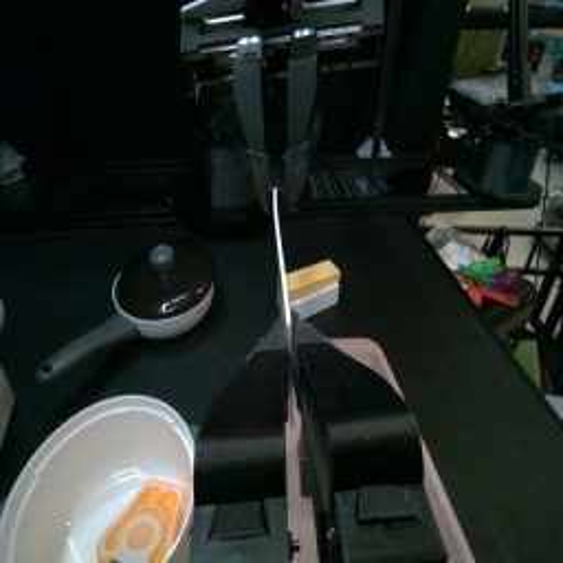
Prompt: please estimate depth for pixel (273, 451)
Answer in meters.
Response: Somewhere near 0.071 m.

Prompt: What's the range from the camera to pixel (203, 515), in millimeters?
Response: Somewhere near 69 mm.

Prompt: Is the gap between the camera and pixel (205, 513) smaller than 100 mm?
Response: yes

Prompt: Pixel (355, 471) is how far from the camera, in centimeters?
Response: Depth: 7.2 cm.

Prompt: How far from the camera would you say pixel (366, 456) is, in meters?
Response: It's 0.072 m away.

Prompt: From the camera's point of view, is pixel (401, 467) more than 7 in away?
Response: no

